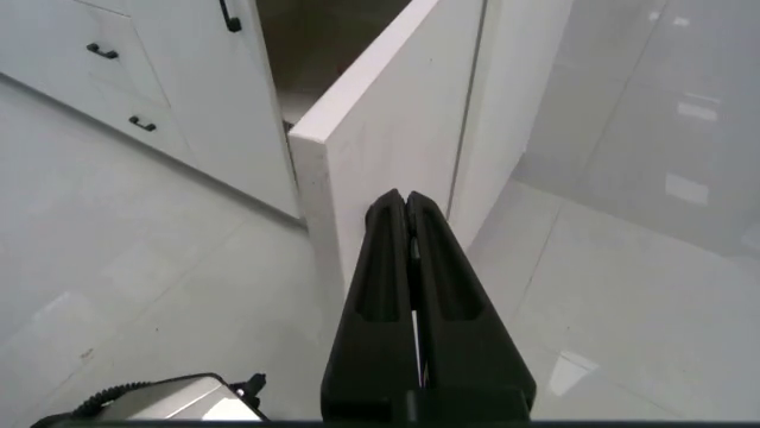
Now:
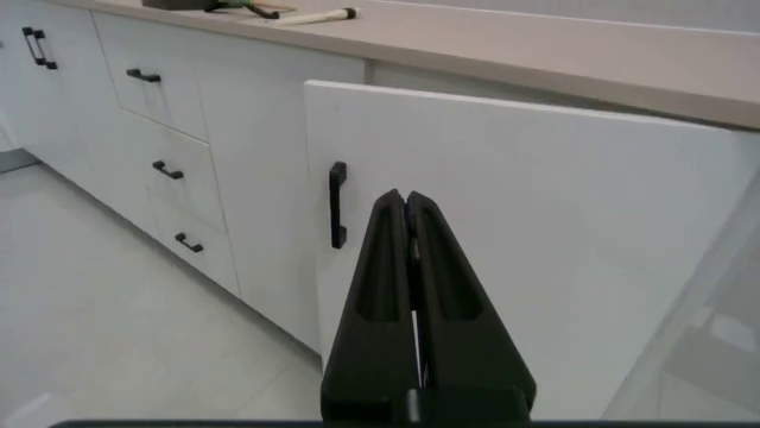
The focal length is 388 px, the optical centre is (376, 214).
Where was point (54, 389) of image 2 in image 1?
[53, 249]
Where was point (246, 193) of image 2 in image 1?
[171, 59]
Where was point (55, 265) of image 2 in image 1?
[28, 161]
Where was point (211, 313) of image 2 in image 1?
[175, 184]
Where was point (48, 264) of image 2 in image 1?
[21, 161]
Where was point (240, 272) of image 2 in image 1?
[189, 141]
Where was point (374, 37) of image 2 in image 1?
out of view
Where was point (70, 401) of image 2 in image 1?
[69, 256]
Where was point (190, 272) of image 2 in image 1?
[152, 155]
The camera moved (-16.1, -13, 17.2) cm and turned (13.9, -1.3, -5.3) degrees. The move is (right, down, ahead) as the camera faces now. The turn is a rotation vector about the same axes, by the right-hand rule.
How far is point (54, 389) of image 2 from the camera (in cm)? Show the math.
In image 1: (53, 249)
Lens distortion: small
With the camera's turn undone = (53, 249) rotated by (-13.9, 1.3, 5.3) degrees = (48, 315)
Shift in y = 315 − 389 = -74 px
Pixels from centre = 315 − 214 = 101 px
Depth = (focal length × move down − pixels from centre × move ahead) / shift = (388 × (-13) − 101 × 17.2) / (-74) = (-5044 − 1737.2) / (-74) = -6781.2 / (-74) = 91.6 cm
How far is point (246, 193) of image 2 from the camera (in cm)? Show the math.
In image 1: (171, 59)
Lens distortion: small
With the camera's turn undone = (171, 59) rotated by (-13.9, 1.3, 5.3) degrees = (205, 145)
Shift in y = 145 − 193 = -48 px
Pixels from centre = 145 − 214 = -69 px
Depth = (focal length × move down − pixels from centre × move ahead) / shift = (388 × (-13) − (-69) × 17.2) / (-48) = (-5044 − (-1186.8)) / (-48) = -3857.2 / (-48) = 80.4 cm
